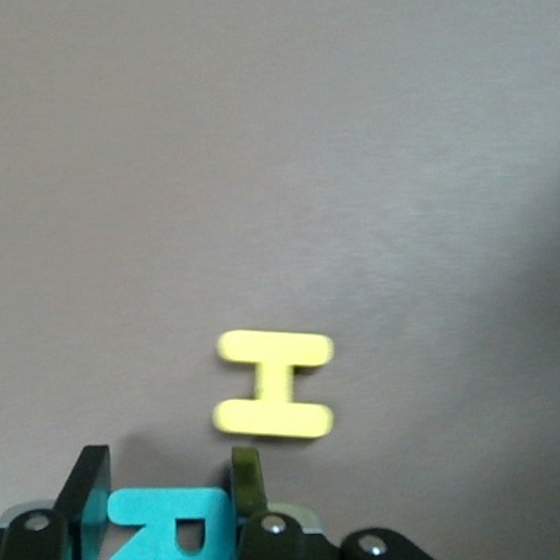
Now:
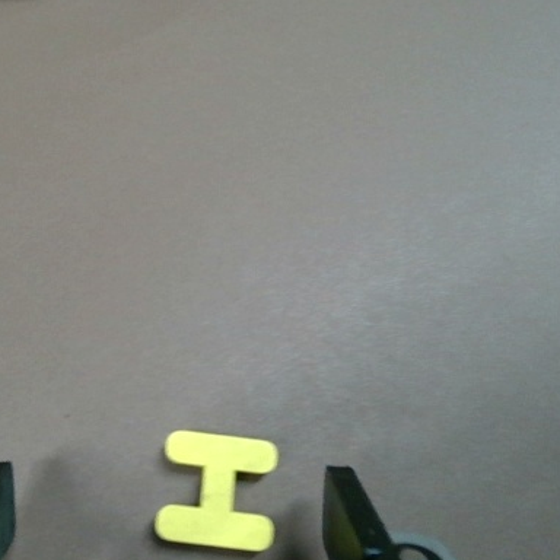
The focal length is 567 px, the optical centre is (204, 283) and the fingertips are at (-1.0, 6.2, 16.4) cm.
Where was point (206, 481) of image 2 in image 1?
[263, 376]
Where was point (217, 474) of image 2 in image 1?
[273, 369]
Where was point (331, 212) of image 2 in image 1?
[377, 100]
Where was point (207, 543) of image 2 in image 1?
[267, 432]
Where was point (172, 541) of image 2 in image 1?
[233, 433]
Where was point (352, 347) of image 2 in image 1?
[404, 238]
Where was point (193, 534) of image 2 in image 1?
[252, 425]
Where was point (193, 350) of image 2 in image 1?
[242, 253]
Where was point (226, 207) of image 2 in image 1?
[265, 106]
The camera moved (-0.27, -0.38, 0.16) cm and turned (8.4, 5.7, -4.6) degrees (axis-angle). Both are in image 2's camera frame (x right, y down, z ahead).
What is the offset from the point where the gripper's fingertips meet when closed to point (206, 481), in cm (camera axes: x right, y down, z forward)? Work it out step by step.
Same point in image 1: (263, 376)
Lens distortion: small
Corrected for the turn = (263, 376) rotated by (-8.4, -5.7, 4.6) degrees = (196, 466)
Shift in y = 466 - 481 = -15 px
Pixels from centre = 466 - 283 = 183 px
Depth = (focal length * move down - pixels from centre * move ahead) / shift = (567 * (-0.38) - 183 * 0.16) / (-15) = (-215.46 - 29.28) / (-15) = -244.74 / (-15) = 16.3 cm
Right of the camera = (x - centre x) * depth / focal length = (206 - 204) * 16.3 / 567 = 0.1 cm
Down from the camera = (y - centre y) * depth / focal length = (481 - 283) * 16.3 / 567 = 5.7 cm
Offset = (right, down, depth) - fingertips = (0.1, 5.7, 16.3) - (-1.0, 6.2, 16.4) = (1.1, -0.5, -0.1) cm
Between the fingers? yes
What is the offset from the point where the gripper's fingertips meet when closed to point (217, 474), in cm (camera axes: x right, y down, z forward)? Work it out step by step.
Same point in image 1: (273, 369)
Lens distortion: small
Corrected for the turn = (273, 369) rotated by (-8.4, -5.7, 4.6) degrees = (207, 459)
Shift in y = 459 - 474 = -15 px
Pixels from centre = 459 - 283 = 176 px
Depth = (focal length * move down - pixels from centre * move ahead) / shift = (567 * (-0.38) - 176 * 0.16) / (-15) = (-215.46 - 28.16) / (-15) = -243.62 / (-15) = 16.2 cm
Right of the camera = (x - centre x) * depth / focal length = (217 - 204) * 16.2 / 567 = 0.4 cm
Down from the camera = (y - centre y) * depth / focal length = (474 - 283) * 16.2 / 567 = 5.5 cm
Offset = (right, down, depth) - fingertips = (0.4, 5.5, 16.2) - (-1.0, 6.2, 16.4) = (1.4, -0.7, -0.2) cm
Between the fingers? yes
